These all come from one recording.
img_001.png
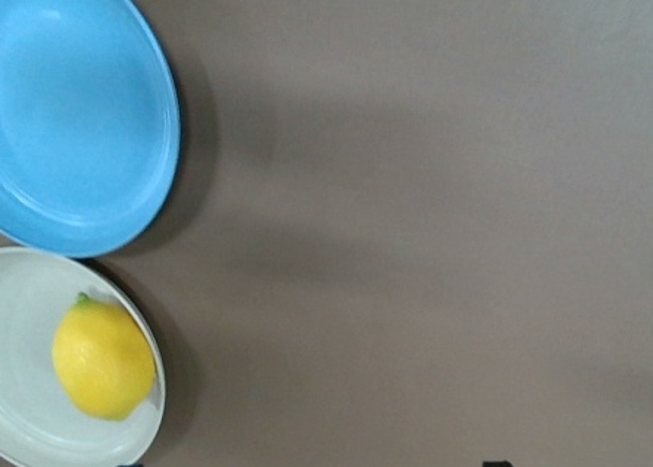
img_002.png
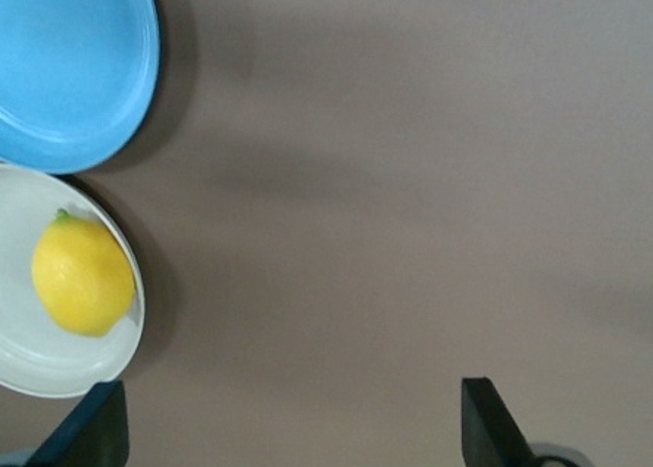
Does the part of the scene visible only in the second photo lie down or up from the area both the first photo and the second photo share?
down

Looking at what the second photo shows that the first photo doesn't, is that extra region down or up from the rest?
down

